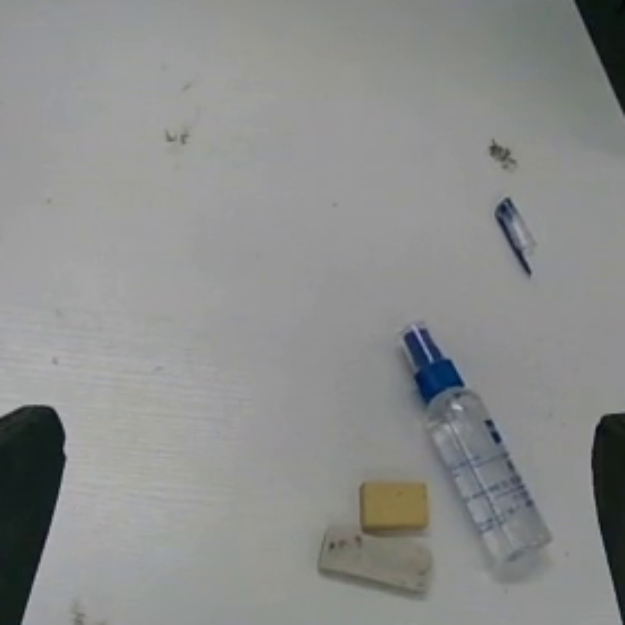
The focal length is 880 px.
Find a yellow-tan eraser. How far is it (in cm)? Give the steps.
Pixel: (392, 506)
Endpoints: (360, 506), (428, 506)
Span in the image = 428 − 360 = 68 px
Actual span ≈ 3.4 cm
Distance = focal length × actual span / span in the image = 880 × 3.4 / 68 = 44.0 cm
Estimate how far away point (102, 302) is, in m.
0.46
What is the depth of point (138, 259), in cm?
47.4
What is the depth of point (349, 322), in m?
0.48
